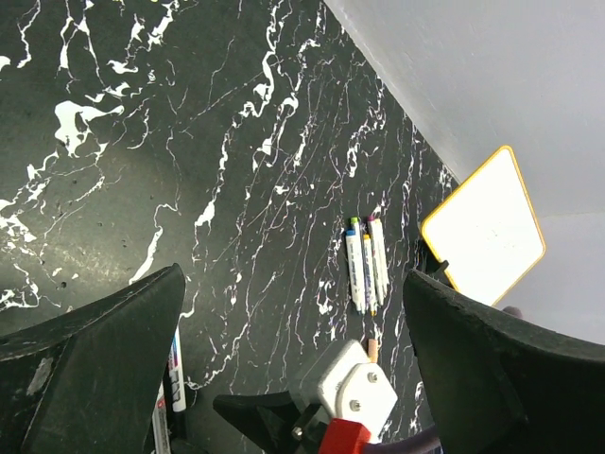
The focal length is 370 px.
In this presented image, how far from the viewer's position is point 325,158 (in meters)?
0.472

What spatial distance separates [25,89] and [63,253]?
112 mm

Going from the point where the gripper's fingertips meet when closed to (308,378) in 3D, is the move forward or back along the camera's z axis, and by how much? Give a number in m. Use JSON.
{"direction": "forward", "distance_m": 0.033}

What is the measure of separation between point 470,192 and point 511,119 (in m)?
0.164

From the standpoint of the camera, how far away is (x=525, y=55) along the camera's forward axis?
0.527 m

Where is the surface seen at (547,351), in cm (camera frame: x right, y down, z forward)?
(4.6, 2.2, 6.6)

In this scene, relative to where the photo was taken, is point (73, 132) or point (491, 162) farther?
point (491, 162)

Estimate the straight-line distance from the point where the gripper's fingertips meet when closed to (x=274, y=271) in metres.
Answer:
0.246

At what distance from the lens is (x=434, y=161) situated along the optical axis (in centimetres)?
72.7

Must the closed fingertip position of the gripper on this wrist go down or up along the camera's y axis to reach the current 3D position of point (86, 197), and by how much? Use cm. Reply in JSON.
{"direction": "up", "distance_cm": 4.2}

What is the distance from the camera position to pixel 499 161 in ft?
1.994

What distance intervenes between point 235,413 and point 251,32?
0.373 meters

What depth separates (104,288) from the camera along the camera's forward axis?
0.882 feet

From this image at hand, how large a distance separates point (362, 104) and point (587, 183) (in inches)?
21.29

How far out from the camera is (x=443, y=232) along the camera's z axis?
615 millimetres

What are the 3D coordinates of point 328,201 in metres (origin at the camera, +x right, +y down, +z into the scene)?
(0.041, -0.035, 0.470)

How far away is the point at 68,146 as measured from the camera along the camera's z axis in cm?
25.9

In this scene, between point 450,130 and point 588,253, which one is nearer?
point 450,130

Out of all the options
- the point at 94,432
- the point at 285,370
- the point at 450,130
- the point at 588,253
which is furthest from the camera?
the point at 588,253

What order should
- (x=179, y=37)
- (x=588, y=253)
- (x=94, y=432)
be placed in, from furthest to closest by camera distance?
(x=588, y=253), (x=179, y=37), (x=94, y=432)

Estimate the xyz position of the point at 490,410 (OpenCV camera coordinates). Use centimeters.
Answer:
(4.3, 4.0, 8.1)

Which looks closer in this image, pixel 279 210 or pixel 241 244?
pixel 241 244

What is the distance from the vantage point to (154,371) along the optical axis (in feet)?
0.391

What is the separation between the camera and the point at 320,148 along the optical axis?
1.534ft

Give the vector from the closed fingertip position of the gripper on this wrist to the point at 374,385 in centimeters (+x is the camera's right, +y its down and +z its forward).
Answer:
(4.3, 6.2, 4.1)

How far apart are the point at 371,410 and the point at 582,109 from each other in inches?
25.66

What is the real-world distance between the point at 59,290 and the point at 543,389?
27.5cm
